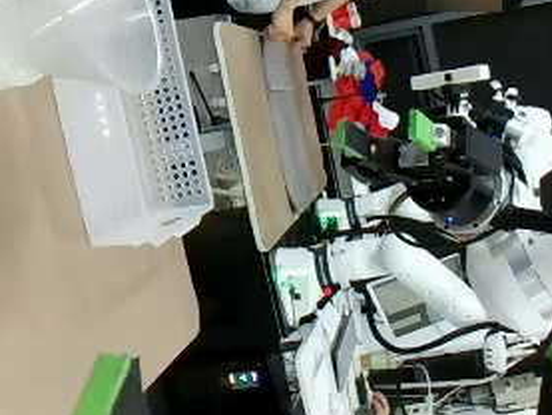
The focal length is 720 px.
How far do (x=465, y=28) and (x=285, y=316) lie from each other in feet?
10.312

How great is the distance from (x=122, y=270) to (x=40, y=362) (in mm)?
201

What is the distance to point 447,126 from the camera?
65.7 cm

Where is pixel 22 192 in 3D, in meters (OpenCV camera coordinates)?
(-0.225, -0.011, 0.614)

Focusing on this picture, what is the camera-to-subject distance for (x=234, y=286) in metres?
1.971

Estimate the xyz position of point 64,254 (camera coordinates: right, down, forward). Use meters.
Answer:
(-0.200, 0.045, 0.663)

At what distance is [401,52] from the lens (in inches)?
177.43

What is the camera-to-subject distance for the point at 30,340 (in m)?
0.581

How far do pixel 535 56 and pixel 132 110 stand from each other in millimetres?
4045

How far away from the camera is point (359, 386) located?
2.568 metres

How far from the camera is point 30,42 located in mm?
351

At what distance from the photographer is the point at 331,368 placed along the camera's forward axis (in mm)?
2183

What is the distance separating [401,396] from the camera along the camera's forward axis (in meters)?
4.603

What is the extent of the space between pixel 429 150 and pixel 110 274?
354 millimetres

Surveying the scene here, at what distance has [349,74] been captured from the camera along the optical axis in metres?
3.803

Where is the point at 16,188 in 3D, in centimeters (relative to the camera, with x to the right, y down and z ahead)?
(-22.6, -1.4, 60.3)
